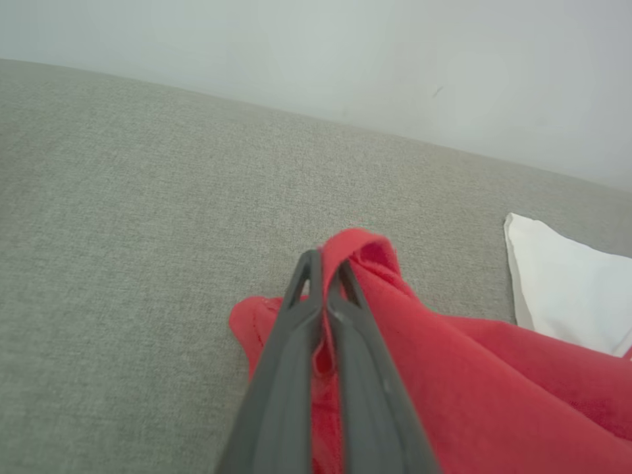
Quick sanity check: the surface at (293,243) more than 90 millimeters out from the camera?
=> yes
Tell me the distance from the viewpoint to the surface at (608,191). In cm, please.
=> The surface at (608,191) sits about 37.4 centimeters away.
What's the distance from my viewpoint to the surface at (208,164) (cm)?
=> About 22.0 centimeters from the camera.
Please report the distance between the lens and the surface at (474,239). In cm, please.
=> Estimated at 23.4 centimeters.
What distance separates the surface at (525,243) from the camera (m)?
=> 0.243 meters, roughly.
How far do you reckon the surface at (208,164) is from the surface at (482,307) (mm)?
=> 200 millimeters or so.
